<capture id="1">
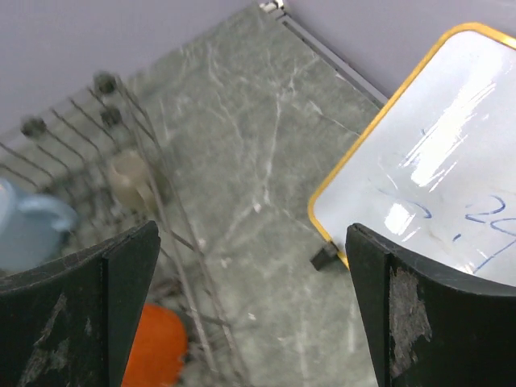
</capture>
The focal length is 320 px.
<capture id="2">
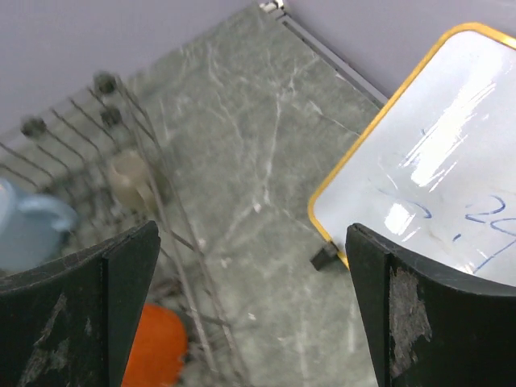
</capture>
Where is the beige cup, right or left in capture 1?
left
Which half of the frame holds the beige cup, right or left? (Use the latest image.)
left
